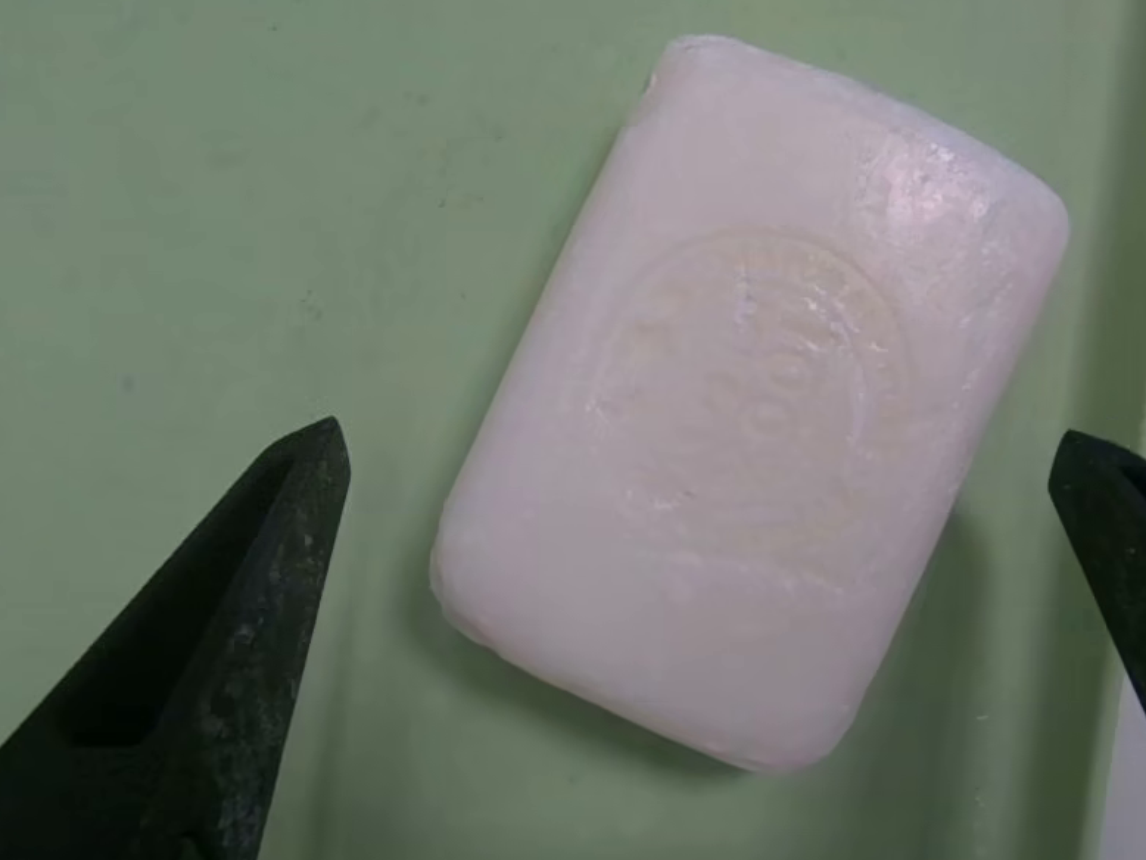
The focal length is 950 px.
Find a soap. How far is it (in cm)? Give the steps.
Position in the image: (746, 405)
Opposite edges: (604, 708), (888, 98)
Span in pixels = sqrt((888 - 604)**2 + (708 - 98)**2) = 673 px
Physical span ~ 8.4 cm
Depth = focal length * physical span / span in pixels = 950 * 8.4 / 673 = 11.9 cm
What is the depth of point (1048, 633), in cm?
14.5
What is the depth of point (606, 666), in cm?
11.7
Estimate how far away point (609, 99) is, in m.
0.14
